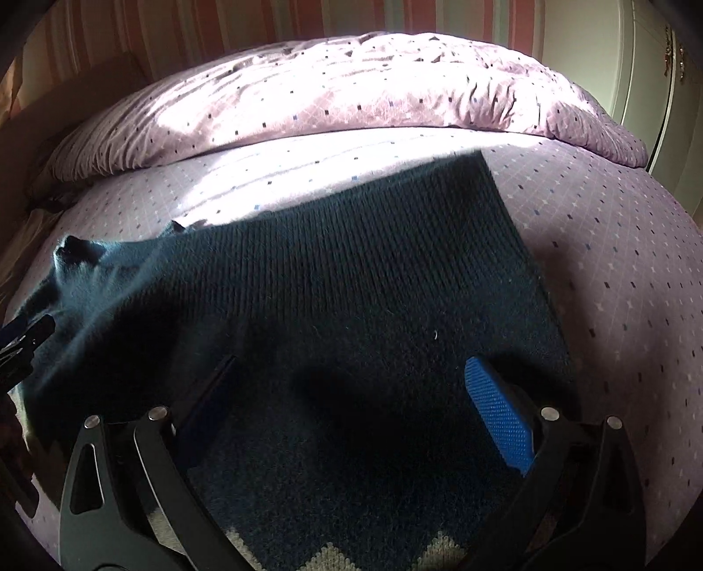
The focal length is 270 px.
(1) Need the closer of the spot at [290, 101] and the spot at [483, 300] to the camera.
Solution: The spot at [483, 300].
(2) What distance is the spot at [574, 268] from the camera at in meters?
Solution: 0.199m.
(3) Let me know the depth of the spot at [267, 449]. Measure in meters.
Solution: 0.106m.
